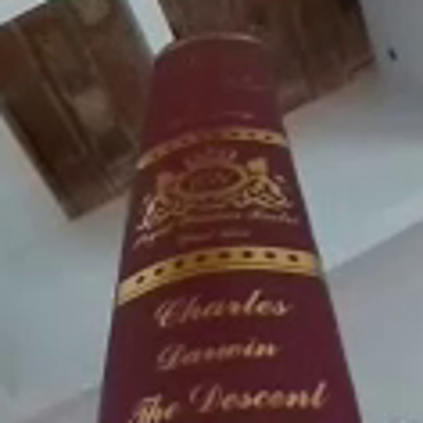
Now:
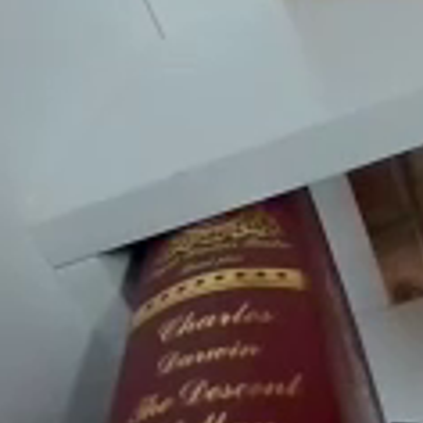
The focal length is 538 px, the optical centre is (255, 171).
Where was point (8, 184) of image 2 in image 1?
out of view
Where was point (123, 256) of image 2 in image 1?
out of view
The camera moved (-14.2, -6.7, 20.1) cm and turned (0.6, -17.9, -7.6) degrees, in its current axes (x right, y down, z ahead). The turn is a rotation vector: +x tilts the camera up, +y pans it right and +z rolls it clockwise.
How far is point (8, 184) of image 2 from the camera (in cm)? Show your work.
In image 1: out of view, so can't triangulate
Depth by eye ≈ 14.6 cm
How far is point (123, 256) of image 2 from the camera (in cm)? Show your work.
In image 1: out of view, so can't triangulate
Depth by eye ≈ 15.8 cm
